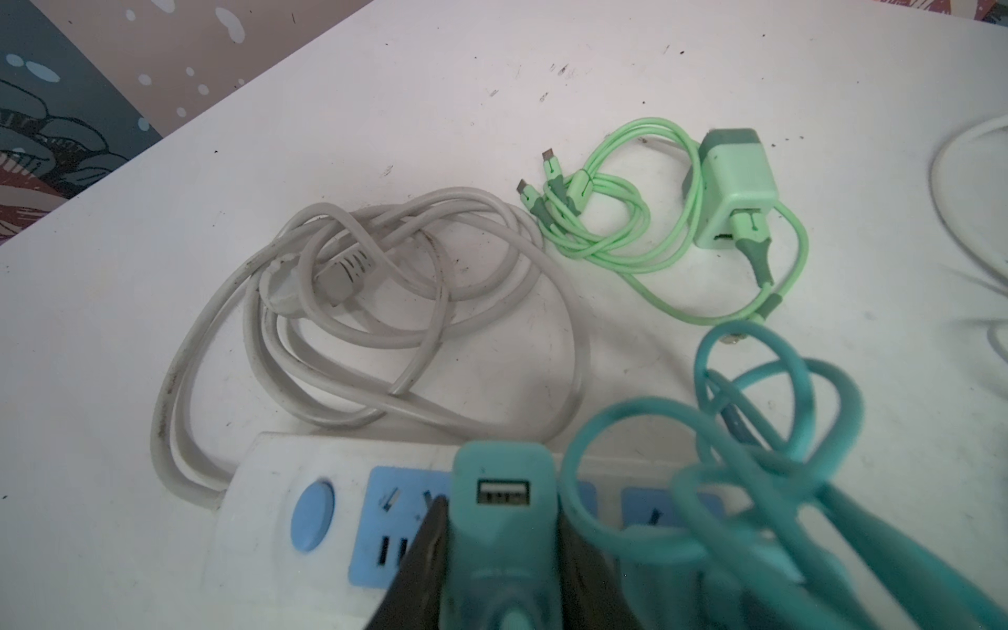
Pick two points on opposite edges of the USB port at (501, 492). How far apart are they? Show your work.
Real span ≈ 1.1 cm
Opposite edges: (477, 492), (529, 493)
Apparent span = sqrt((529 - 477)^2 + (493 - 492)^2) = 52 px
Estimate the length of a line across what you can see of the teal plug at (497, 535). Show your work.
Real span ≈ 2.2 cm
Opposite edges: (448, 535), (556, 535)
Apparent span = 556 - 448 = 108 px
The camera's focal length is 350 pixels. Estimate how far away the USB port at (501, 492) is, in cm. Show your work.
Depth = focal length * real span / apparent span = 350 * 1.1 / 52 = 7.4 cm
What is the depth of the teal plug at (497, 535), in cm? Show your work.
Depth = focal length * real span / apparent span = 350 * 2.2 / 108 = 7.1 cm
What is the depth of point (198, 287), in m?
0.212
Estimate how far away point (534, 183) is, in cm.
23.3
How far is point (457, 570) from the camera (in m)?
0.070
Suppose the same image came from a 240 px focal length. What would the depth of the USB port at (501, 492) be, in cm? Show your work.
Depth = focal length * real span / apparent span = 240 * 1.1 / 52 = 5.1 cm
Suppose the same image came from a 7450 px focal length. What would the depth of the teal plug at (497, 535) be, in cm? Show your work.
Depth = focal length * real span / apparent span = 7450 * 2.2 / 108 = 151.8 cm
